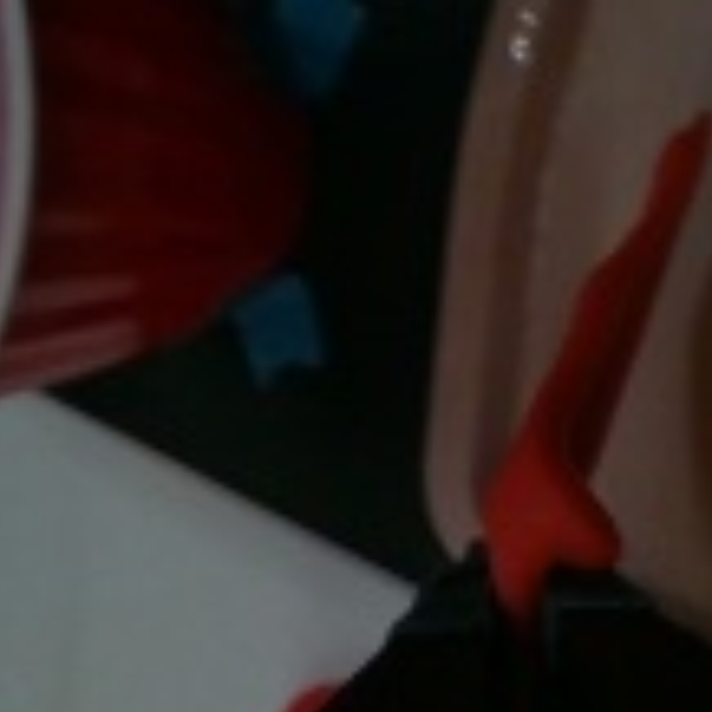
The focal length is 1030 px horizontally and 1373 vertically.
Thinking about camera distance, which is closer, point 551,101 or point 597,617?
point 597,617

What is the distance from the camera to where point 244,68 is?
25.5cm

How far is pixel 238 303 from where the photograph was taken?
11.40 inches

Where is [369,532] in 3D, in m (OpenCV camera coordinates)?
(0.004, 0.035, 0.269)

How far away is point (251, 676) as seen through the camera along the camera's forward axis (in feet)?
0.957

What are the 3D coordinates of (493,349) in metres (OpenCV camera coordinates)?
(0.033, -0.001, 0.242)

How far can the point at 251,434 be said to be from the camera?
0.290 m

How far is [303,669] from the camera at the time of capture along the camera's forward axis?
281mm

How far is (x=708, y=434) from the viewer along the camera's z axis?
0.711 feet

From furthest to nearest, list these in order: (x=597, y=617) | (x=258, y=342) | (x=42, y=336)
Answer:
(x=258, y=342)
(x=42, y=336)
(x=597, y=617)

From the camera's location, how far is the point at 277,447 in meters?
0.285

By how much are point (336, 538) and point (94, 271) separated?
98 mm

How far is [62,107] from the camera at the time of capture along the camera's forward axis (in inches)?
7.55

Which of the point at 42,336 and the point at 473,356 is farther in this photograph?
the point at 473,356

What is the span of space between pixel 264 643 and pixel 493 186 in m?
0.118

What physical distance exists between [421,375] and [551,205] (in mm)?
47

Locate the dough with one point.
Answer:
(591, 329)

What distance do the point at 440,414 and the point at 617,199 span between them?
0.056 metres
